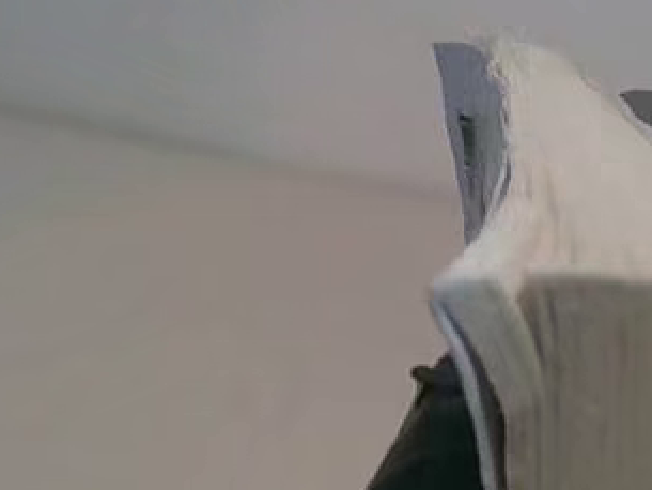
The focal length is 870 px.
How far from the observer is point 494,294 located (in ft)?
0.196

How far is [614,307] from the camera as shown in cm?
6.0

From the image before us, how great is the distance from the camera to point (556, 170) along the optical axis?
0.253 feet

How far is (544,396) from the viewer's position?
6.0cm

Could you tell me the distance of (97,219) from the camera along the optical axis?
3.033 feet
